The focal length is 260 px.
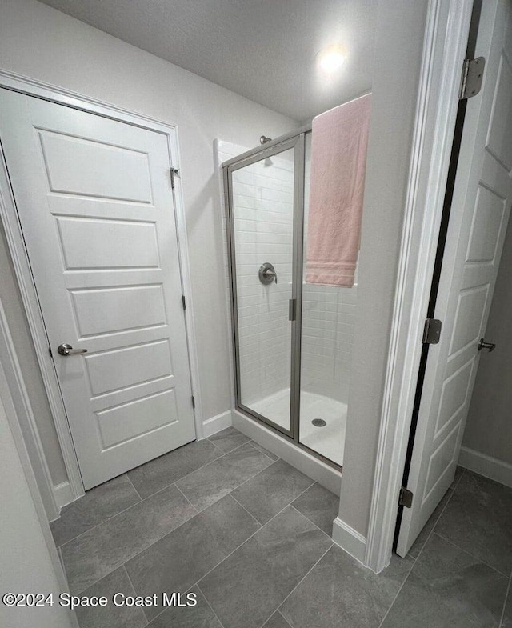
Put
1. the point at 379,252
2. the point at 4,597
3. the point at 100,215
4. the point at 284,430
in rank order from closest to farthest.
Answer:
the point at 4,597
the point at 379,252
the point at 100,215
the point at 284,430

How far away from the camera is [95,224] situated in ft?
4.66

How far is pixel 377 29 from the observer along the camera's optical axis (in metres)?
0.81

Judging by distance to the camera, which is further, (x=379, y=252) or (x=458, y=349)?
(x=458, y=349)

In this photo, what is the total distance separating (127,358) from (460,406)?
1929 millimetres

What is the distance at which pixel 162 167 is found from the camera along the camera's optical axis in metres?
1.59

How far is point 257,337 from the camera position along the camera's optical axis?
2.23 meters

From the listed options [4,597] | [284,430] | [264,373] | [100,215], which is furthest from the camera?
[264,373]

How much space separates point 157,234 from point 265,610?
6.28 feet

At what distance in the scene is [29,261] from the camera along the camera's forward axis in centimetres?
127

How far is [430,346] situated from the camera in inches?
36.6

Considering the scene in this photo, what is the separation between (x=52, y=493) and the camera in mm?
1426

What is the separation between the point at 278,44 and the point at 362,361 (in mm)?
1761

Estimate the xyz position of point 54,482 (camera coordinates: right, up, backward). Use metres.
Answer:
(-1.17, -0.97, -1.48)

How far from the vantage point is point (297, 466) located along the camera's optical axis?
1716 mm

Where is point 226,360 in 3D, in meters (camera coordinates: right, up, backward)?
(-0.25, -0.39, -2.13)

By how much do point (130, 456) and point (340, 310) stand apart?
78.7 inches

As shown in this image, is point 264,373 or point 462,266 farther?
point 264,373

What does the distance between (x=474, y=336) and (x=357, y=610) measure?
1282mm

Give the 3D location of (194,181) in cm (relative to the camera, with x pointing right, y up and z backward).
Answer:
(-42, 91, -174)

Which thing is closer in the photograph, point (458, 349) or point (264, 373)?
point (458, 349)

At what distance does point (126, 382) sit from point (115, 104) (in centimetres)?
162

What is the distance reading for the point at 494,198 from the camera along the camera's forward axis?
1.03m
